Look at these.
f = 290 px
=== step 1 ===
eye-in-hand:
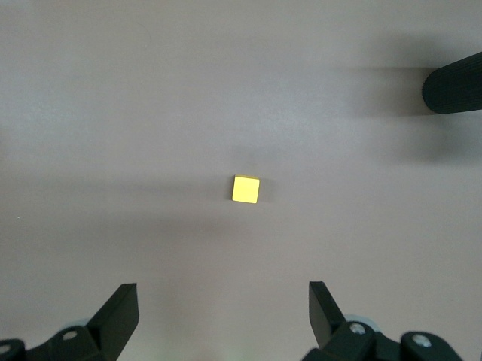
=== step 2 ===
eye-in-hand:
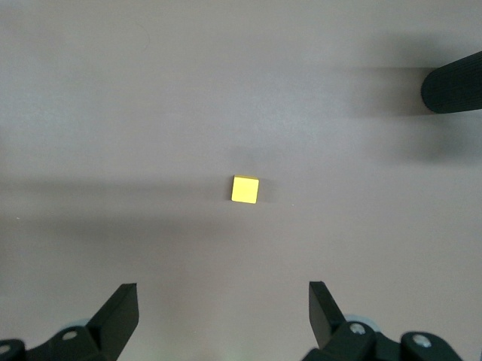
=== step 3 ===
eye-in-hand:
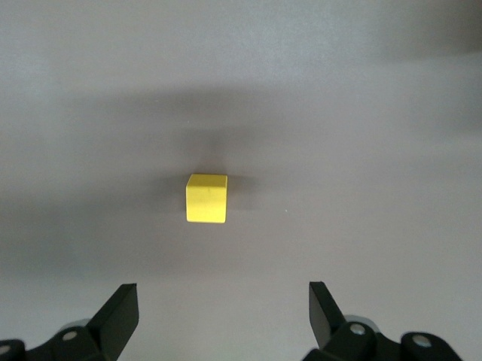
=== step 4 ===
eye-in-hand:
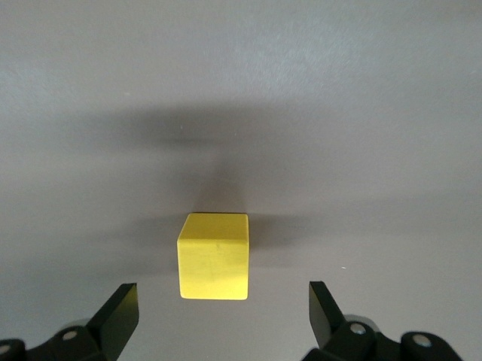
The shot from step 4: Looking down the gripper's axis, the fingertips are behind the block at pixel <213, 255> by 40 millimetres.
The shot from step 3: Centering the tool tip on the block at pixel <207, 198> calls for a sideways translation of 31 millimetres to the left.
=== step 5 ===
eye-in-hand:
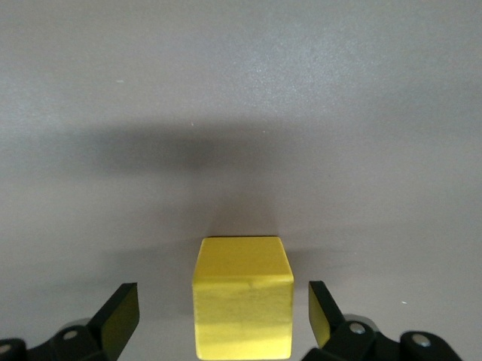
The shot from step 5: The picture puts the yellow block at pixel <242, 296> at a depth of 143 millimetres.
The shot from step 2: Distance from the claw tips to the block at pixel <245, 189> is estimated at 429 millimetres.
